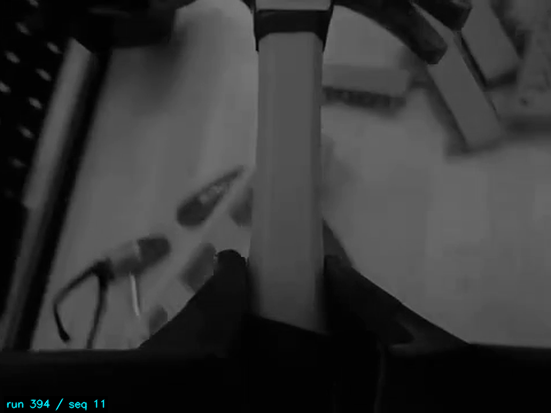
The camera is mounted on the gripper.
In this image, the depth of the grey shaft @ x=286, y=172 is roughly 99mm.
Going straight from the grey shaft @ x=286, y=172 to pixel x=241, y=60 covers 248mm.
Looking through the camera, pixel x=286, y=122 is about 101mm away.
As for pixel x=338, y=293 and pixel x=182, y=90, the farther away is pixel x=182, y=90.
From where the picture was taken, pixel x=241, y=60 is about 316mm away.
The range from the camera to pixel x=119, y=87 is 394mm.
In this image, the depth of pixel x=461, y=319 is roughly 193mm.
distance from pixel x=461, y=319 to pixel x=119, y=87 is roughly 381mm
